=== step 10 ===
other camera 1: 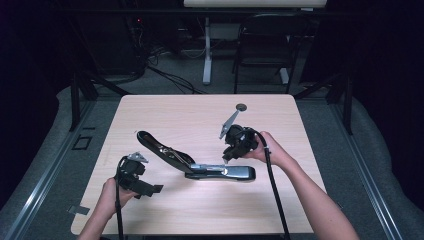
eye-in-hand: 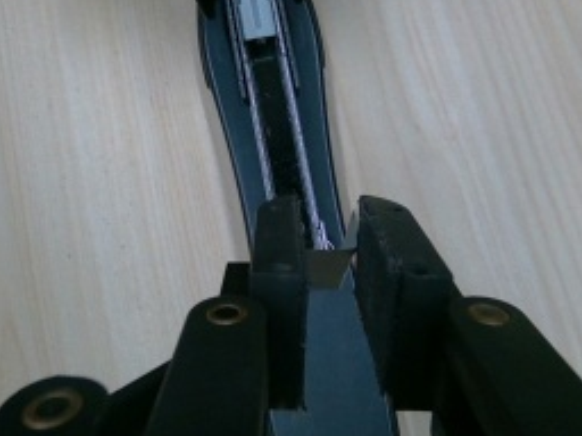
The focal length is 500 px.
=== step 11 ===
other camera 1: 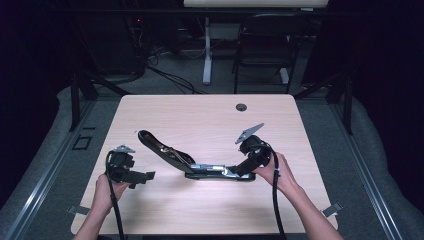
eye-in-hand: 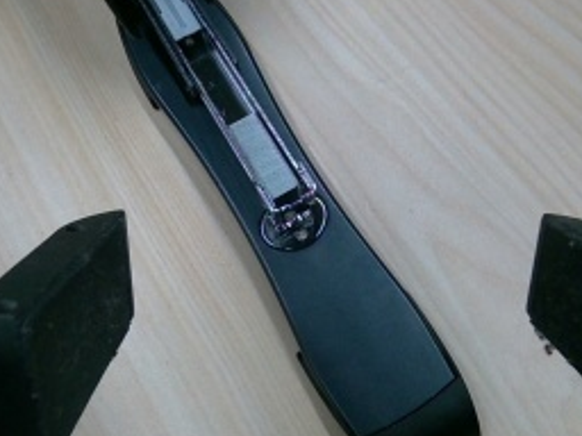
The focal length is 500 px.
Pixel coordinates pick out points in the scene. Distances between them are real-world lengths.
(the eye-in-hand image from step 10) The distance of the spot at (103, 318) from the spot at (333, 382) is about 10.1 cm.
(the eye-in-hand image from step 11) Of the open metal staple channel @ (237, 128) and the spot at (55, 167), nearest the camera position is the open metal staple channel @ (237, 128).
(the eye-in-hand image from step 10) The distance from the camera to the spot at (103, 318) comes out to 21.2 cm.
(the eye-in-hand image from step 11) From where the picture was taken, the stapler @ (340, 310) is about 19.2 cm away.
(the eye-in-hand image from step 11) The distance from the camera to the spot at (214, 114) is 18.8 cm.
